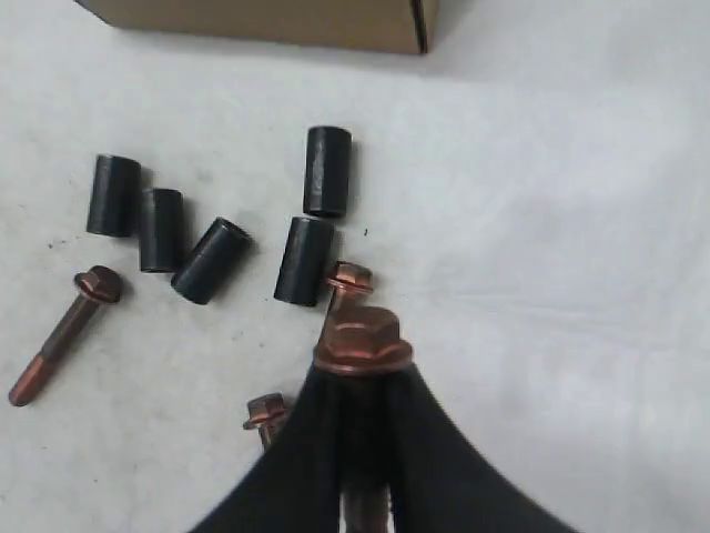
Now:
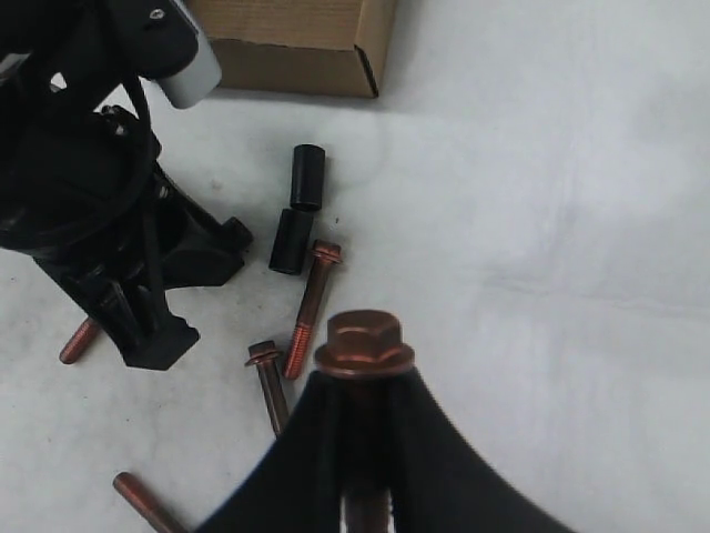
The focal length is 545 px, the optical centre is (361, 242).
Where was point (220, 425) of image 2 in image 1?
[210, 497]
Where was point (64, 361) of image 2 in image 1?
[16, 402]
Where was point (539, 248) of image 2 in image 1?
[655, 285]
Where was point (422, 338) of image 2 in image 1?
[481, 402]
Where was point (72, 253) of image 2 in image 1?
moved
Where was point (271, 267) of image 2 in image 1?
[276, 295]
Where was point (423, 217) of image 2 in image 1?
[486, 232]
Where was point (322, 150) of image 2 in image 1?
[347, 133]
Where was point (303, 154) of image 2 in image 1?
[321, 140]
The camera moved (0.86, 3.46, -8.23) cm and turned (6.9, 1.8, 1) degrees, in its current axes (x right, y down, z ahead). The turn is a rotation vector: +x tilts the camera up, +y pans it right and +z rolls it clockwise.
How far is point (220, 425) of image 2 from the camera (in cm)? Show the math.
Match in image 1: (210, 497)
Lens distortion: small
Without the rotation = (210, 497) rotated by (-6.9, -1.8, -1) degrees = (186, 588)
Shift in y = 588 - 425 = 163 px
Pixels from centre = 588 - 242 = 346 px
Depth = (focal length · move down - pixels from centre · move ahead) / shift = (545 · 3.46 - 346 · (-8.23)) / 163 = (1885.7 - (-2847.58)) / 163 = 4733.28 / 163 = 29.0 cm
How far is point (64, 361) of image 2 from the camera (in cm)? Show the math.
Match in image 1: (16, 402)
Lens distortion: small
Without the rotation = (16, 402) rotated by (-6.9, -1.8, -1) degrees = (-21, 487)
Shift in y = 487 - 361 = 126 px
Pixels from centre = 487 - 242 = 245 px
Depth = (focal length · move down - pixels from centre · move ahead) / shift = (545 · 3.46 - 245 · (-8.23)) / 126 = (1885.7 - (-2016.35)) / 126 = 3902.05 / 126 = 31.0 cm
